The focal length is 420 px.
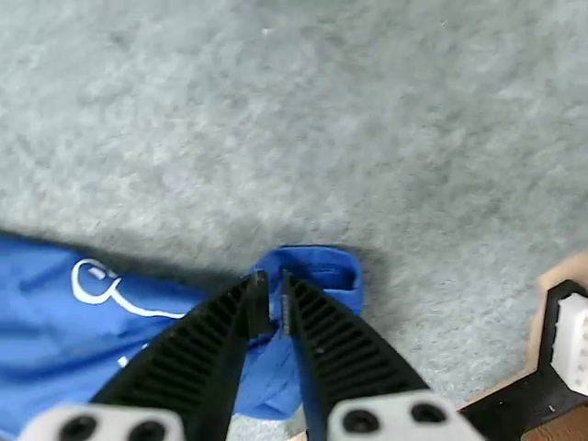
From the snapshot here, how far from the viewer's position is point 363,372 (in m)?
0.087

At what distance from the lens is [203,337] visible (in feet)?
0.330

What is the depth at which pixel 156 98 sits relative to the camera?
0.670 ft

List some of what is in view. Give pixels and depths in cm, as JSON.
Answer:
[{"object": "blue shirt", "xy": [312, 268], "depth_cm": 22.2}]

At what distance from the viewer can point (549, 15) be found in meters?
0.187

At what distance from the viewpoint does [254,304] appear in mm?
121

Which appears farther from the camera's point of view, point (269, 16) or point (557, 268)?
point (557, 268)

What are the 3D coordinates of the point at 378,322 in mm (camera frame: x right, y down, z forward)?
(57, 63, 247)

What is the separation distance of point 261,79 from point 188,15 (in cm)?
4.2

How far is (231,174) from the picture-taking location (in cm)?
21.7

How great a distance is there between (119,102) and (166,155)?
0.109ft

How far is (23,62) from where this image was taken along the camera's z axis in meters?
0.200

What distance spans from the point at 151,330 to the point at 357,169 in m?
0.142

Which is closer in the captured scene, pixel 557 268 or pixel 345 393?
pixel 345 393

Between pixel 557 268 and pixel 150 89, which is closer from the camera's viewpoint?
pixel 150 89

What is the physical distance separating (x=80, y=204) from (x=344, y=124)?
0.146m

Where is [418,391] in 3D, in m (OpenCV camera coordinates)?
(0.026, 0.034, 0.080)

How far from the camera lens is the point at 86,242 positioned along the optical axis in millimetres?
233
